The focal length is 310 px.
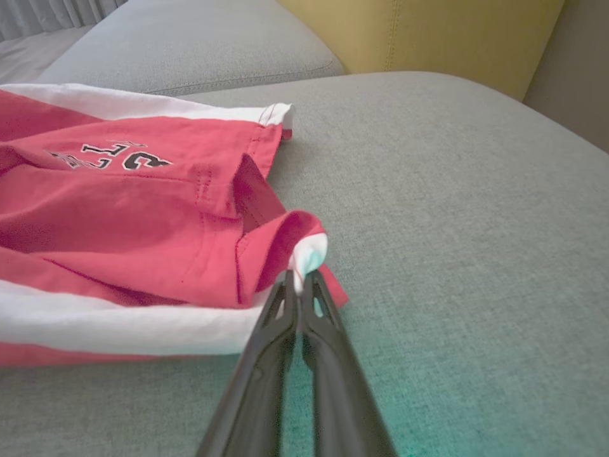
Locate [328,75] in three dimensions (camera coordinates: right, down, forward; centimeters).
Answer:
(4.1, -25.6, 54.5)

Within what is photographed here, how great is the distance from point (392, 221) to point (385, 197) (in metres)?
0.021

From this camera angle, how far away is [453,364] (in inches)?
4.56

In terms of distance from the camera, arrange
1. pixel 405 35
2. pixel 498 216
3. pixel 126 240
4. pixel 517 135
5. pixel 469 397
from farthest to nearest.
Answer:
pixel 405 35
pixel 517 135
pixel 498 216
pixel 126 240
pixel 469 397

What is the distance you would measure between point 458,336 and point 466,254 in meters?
0.048

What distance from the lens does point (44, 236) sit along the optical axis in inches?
5.09

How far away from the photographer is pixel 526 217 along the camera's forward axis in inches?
6.99

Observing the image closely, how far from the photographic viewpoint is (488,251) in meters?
0.157

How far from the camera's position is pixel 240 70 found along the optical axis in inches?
19.93

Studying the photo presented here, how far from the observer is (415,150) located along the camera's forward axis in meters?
0.230

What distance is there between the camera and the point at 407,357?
0.385 feet

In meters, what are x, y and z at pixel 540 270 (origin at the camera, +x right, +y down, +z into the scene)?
(0.113, 0.020, 0.149)

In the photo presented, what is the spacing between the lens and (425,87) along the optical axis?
0.337m

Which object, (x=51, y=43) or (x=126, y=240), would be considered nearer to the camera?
(x=126, y=240)

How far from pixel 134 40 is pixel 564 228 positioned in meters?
0.691

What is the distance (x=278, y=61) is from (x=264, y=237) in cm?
48.5

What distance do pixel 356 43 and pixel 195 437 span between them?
0.609 meters

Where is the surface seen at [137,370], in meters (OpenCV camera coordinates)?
(-0.063, 0.054, 0.112)

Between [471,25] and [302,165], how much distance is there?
0.444 m

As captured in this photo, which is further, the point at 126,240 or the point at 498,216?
the point at 498,216

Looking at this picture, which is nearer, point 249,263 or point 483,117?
point 249,263

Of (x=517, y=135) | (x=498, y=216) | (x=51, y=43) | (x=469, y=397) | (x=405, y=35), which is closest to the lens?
(x=469, y=397)

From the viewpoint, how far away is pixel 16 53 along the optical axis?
2.266 m
